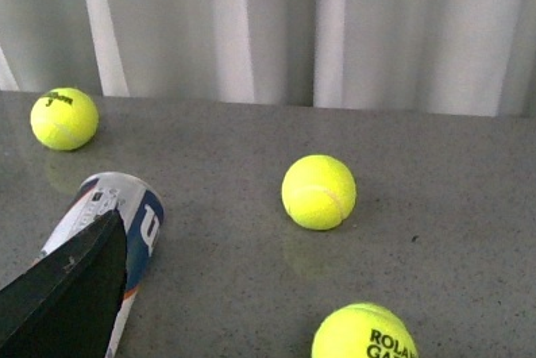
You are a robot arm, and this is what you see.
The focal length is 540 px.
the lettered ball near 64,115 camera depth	22.4 in
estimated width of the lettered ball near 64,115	2.7 in
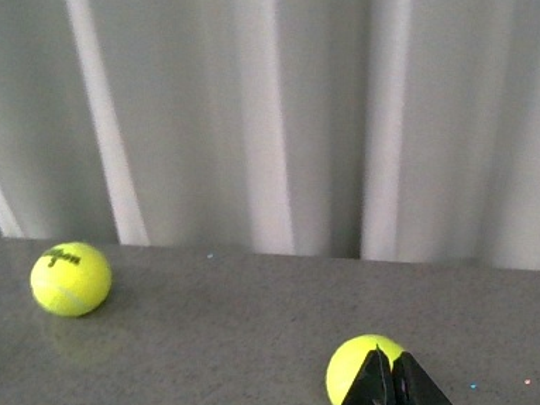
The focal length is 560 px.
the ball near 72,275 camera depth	19.9 in
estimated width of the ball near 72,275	2.8 in
